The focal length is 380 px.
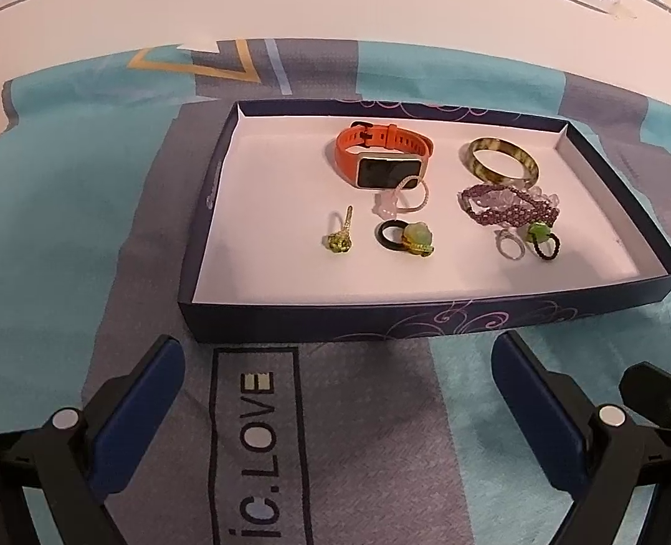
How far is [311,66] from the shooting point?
0.341 meters

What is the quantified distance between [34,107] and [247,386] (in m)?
0.425

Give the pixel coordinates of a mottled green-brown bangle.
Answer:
[504, 162]

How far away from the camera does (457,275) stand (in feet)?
0.679

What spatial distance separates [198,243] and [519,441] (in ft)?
0.584

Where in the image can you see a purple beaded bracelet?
[510, 207]

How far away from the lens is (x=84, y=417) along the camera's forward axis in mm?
69

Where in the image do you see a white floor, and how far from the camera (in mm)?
(394, 278), 204 mm

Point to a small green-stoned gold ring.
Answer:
(337, 238)

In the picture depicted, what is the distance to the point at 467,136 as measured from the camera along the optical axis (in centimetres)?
29.5

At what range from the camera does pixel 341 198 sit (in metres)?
0.241

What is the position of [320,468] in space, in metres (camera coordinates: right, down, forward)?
(-0.006, 0.080, 0.141)

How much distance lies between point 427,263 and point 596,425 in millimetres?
152

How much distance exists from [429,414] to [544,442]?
3.30 inches

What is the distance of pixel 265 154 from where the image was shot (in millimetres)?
267

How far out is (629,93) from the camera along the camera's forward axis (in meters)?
0.366

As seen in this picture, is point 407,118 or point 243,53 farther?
point 243,53

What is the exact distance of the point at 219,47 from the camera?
0.322 meters

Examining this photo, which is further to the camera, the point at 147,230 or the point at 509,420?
the point at 147,230

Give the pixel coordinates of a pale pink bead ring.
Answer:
[405,197]

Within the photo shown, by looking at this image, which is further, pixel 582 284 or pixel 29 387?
pixel 582 284

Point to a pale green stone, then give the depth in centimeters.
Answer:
[411, 238], 20.7 centimeters

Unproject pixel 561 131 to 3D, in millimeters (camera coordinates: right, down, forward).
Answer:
(212, -125, 295)
